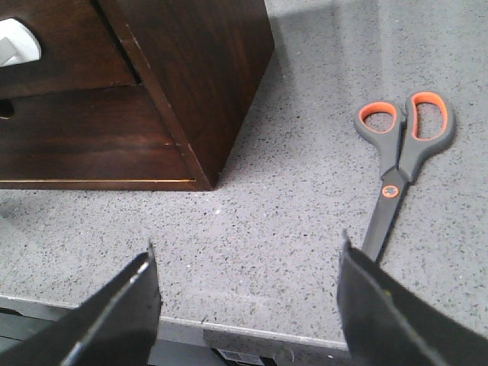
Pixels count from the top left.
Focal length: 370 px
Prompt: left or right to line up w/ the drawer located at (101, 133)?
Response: Left

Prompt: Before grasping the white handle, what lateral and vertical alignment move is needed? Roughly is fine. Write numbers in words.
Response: Left by one hundred fifty millimetres, then up by sixty-four millimetres

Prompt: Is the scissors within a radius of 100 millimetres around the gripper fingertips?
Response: No

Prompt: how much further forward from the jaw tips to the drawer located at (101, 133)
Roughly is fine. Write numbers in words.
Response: Two hundred seven millimetres

